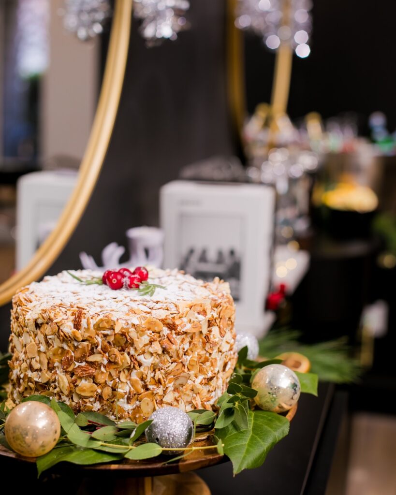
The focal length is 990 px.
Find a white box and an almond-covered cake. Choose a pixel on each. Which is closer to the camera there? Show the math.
White box: pixel (223, 240), depth ~ 140.7 cm
Almond-covered cake: pixel (123, 344), depth ~ 87.4 cm
Depths: 87.4 < 140.7
Answer: almond-covered cake
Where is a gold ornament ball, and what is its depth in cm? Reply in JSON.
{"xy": [32, 429], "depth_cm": 81.7}
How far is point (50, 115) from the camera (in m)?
1.123
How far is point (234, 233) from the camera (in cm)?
140.1
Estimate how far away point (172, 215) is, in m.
1.419
